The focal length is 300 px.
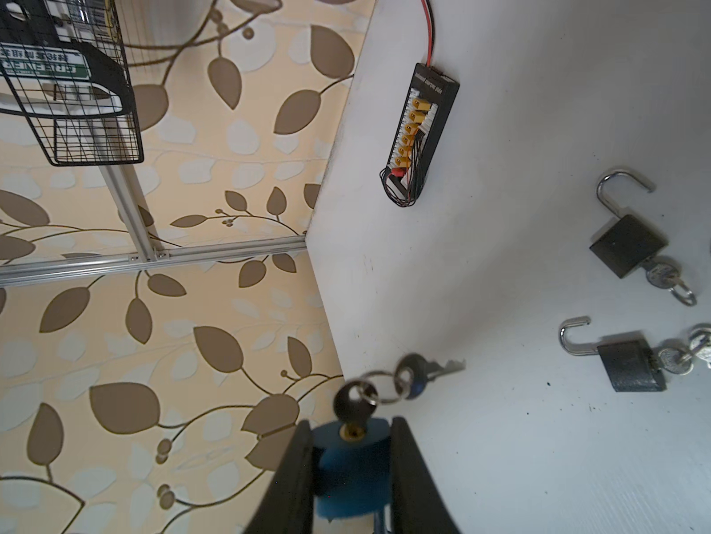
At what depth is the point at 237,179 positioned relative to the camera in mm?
687

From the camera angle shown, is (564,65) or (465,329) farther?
(465,329)

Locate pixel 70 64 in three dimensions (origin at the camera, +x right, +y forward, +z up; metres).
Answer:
(-0.287, 0.297, 0.191)

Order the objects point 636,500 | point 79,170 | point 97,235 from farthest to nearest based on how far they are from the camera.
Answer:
point 97,235, point 79,170, point 636,500

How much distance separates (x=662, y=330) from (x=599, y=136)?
5.26 inches

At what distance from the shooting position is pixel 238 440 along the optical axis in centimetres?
69.6

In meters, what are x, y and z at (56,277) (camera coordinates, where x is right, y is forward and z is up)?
(-0.721, 0.721, -0.023)

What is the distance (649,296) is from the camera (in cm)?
20.5

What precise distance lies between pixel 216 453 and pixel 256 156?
0.620 metres

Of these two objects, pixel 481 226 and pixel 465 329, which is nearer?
pixel 481 226

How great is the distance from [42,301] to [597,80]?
3.440 ft

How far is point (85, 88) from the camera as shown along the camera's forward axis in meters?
0.322

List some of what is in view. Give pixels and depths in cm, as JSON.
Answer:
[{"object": "blue padlock", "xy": [345, 472], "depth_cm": 8.2}]

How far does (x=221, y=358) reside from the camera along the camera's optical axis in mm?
765

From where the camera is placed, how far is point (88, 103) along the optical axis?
13.17 inches

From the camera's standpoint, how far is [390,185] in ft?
1.486

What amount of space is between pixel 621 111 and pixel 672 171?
5.0cm

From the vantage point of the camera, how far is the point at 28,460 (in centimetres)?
57.7
